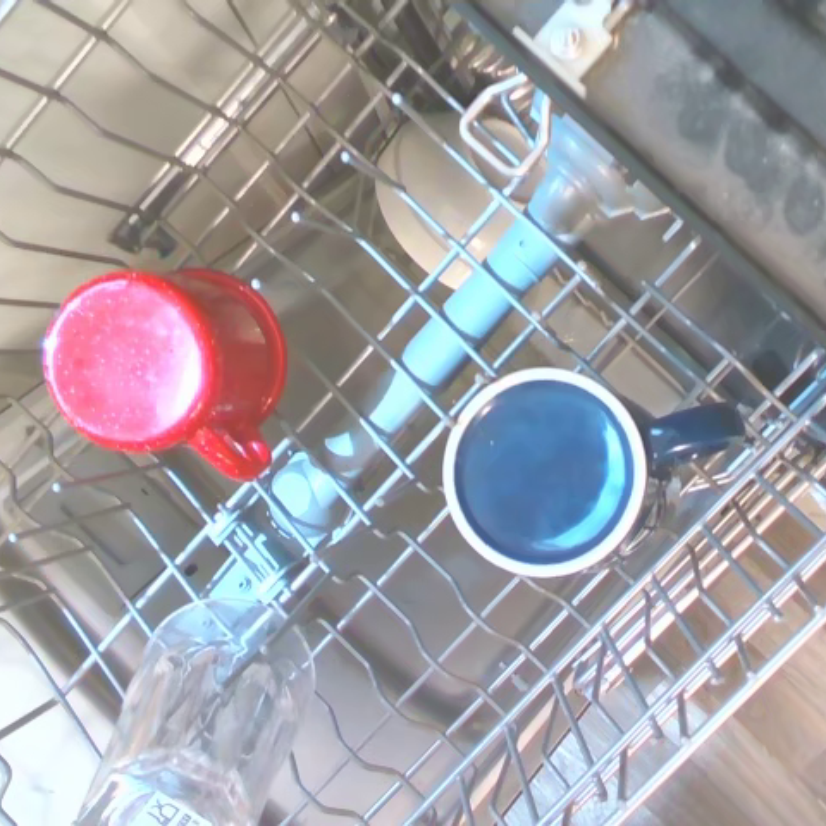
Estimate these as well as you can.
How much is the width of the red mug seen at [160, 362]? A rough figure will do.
11 centimeters

